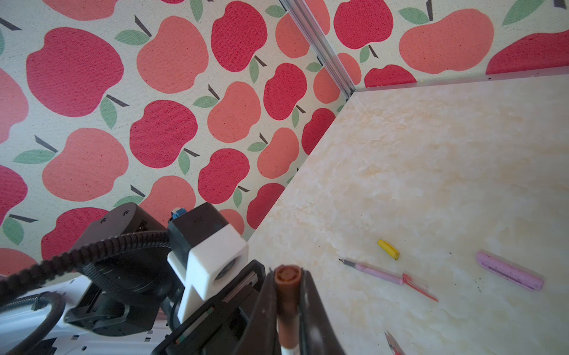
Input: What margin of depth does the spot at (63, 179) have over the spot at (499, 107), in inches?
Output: 4.4
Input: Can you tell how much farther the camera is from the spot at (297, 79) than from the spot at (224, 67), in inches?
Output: 4.5
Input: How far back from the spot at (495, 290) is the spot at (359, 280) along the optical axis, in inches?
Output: 4.6
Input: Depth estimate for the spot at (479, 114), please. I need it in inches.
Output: 15.1
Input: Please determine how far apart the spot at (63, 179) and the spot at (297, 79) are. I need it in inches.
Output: 27.3
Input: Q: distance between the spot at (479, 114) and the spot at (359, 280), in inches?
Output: 14.8
